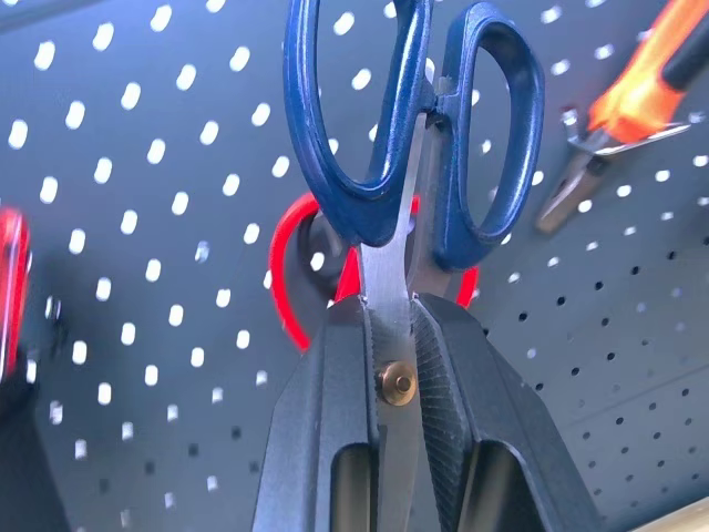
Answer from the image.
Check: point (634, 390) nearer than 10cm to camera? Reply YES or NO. NO
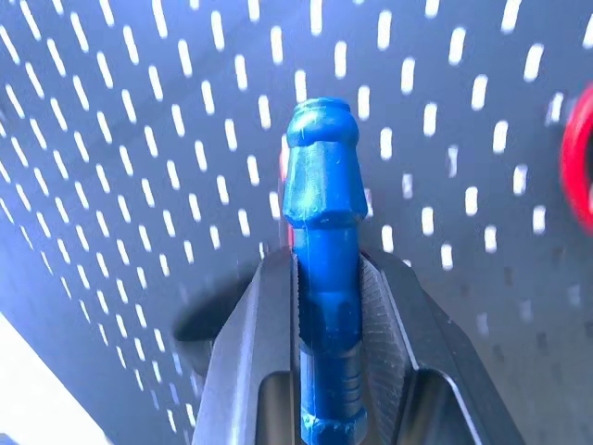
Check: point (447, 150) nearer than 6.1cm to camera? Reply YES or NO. NO
